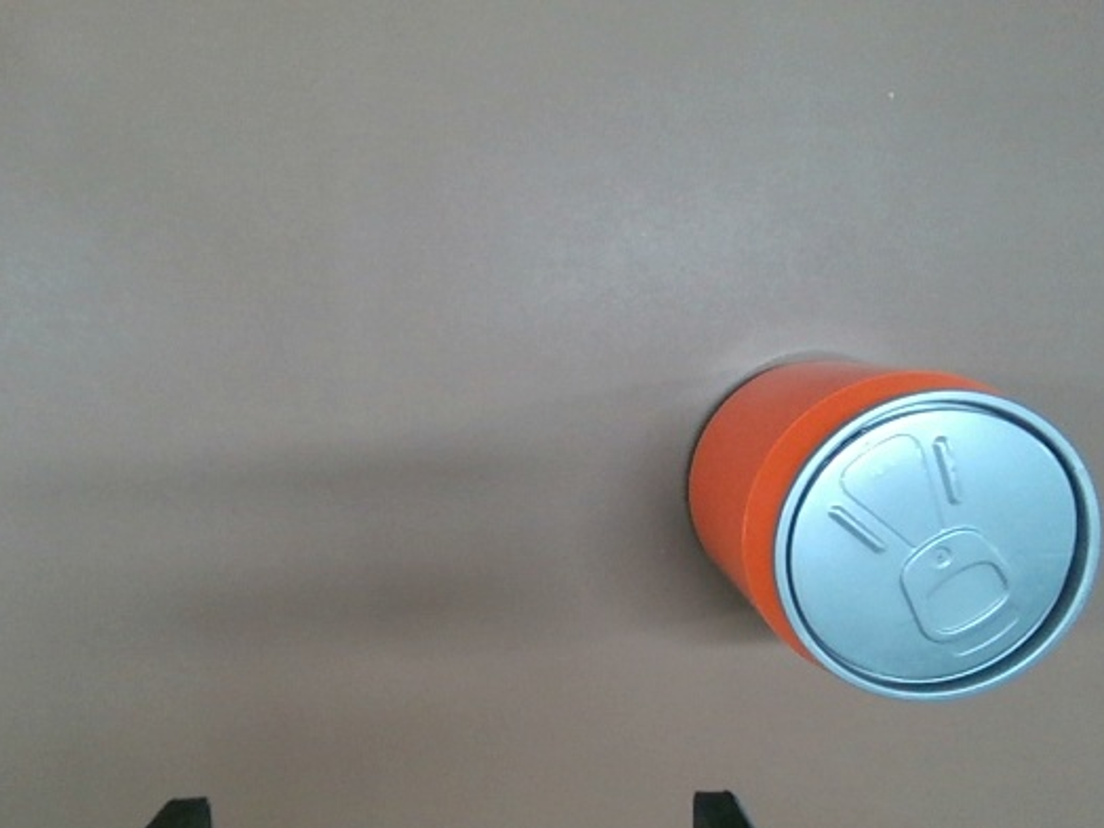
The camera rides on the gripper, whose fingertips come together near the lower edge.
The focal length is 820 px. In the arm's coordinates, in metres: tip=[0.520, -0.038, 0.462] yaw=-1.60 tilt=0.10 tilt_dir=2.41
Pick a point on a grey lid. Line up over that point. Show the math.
Grey lid: at (936, 542)
Spot straight below the gripper: (529, 470)
Error right in the image ≈ 0.216 m
Error up in the image ≈ -0.010 m
Image right, in the arm's axes = (cos(yaw), sin(yaw)) = (cos(-1.60), sin(-1.60)) = (-0.029, -1.000)
Image up, in the arm's axes = (-sin(yaw), cos(yaw)) = (1.000, -0.029)
Move = error right × image right + error up × image up = 0.216 × (-0.029, -1.000) + (-0.010) × (1.000, -0.029) = (-0.016, -0.216) m
New position = tip + move = (0.520, -0.038) + (-0.016, -0.216) = (0.504, -0.254) m
Distance to move = √((-0.016)² + (-0.216)²) = 0.217 m
Lined up before moving (within 0.02 m)? 0.217 ≥ 0.02, so no
